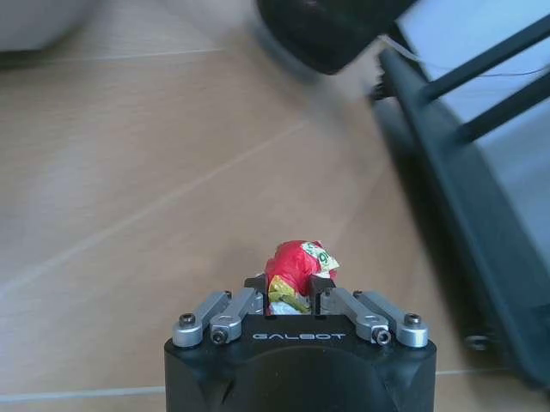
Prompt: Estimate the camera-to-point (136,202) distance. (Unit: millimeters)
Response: 260

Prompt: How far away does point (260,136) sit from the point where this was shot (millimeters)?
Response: 415

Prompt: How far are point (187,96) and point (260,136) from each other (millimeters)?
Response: 99

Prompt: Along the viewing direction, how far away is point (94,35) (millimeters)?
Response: 314

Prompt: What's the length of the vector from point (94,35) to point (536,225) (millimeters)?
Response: 988

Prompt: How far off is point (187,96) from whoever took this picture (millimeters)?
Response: 360

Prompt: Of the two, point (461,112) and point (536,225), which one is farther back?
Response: point (461,112)

